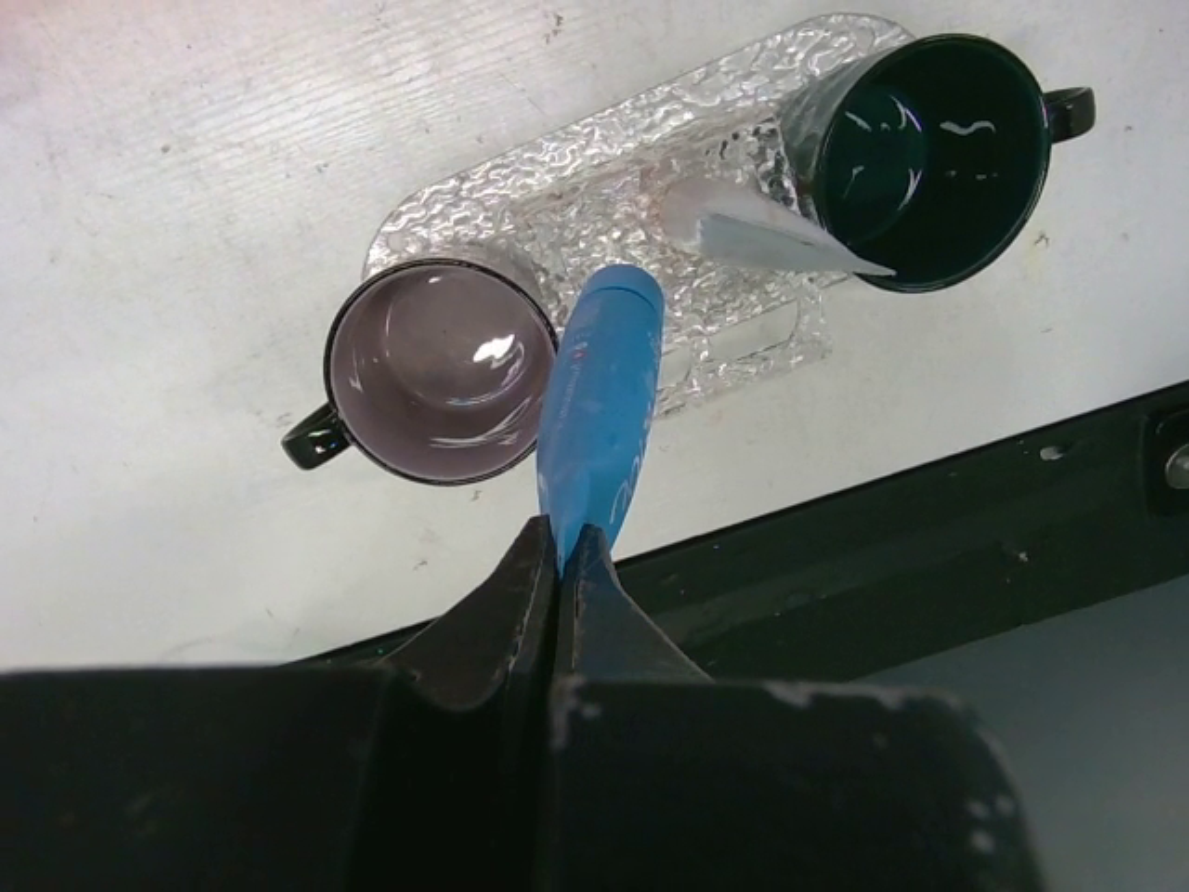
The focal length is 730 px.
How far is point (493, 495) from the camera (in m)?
0.395
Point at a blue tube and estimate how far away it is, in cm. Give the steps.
Position in the image: (601, 394)
Endpoints: (543, 406), (648, 427)
Apparent size = √((648 − 543)² + (427 − 406)²) = 107 px
Actual size ≈ 2.5 cm
Depth = focal length × actual size ÷ apparent size = 730 × 2.5 ÷ 107 = 17.1 cm
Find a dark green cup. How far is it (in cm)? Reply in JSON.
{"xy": [918, 144], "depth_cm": 33.0}
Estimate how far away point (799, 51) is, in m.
0.322
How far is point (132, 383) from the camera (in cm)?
35.4
